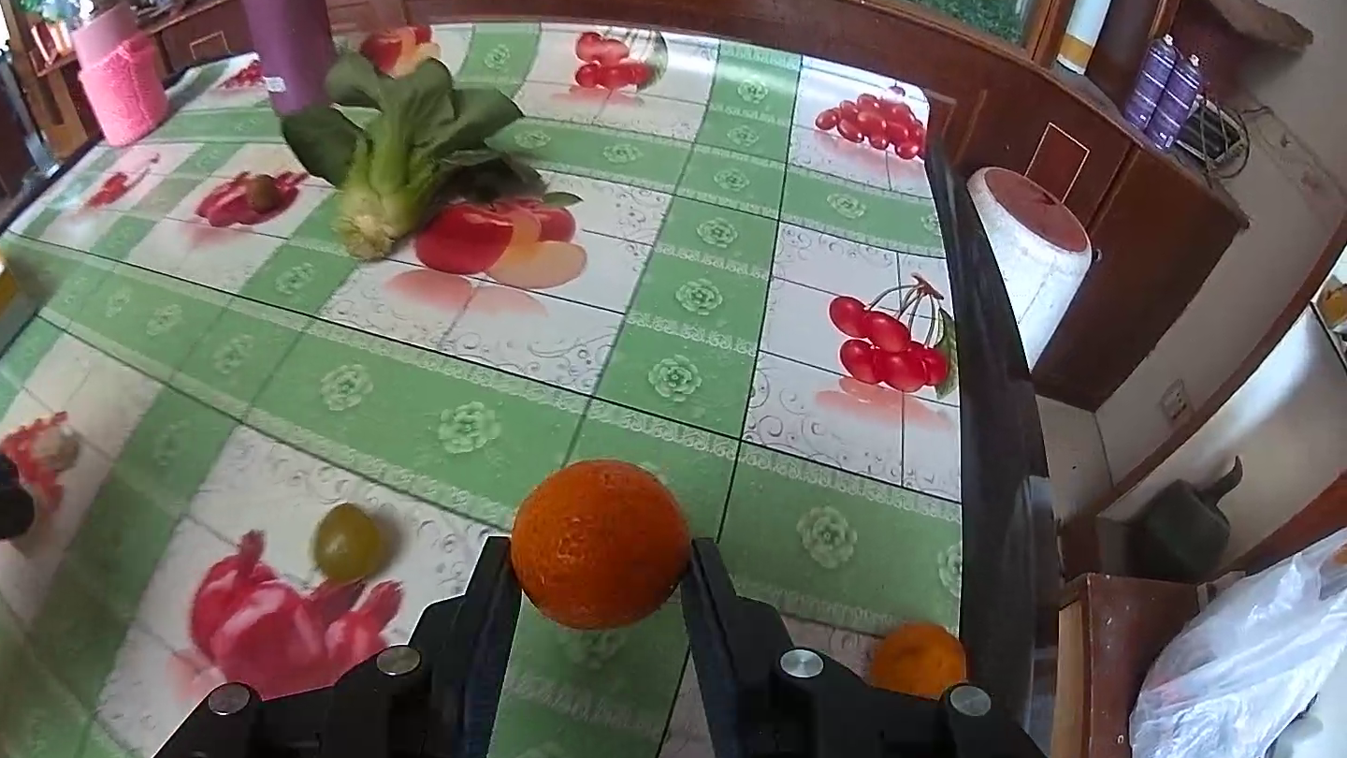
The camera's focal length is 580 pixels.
### More than 1.6 centimeters wide: is that true of the orange at pixel (599, 550)?
A: No
B: Yes
B

### Give the depth of the purple flask at pixel (297, 78) relative to the camera.
A: 34.4 centimeters
B: 55.8 centimeters
A

### How far from the camera would you say the orange at pixel (599, 550) is?
A: 9.8 centimeters
B: 18.2 centimeters
C: 33.6 centimeters
D: 5.3 centimeters
A

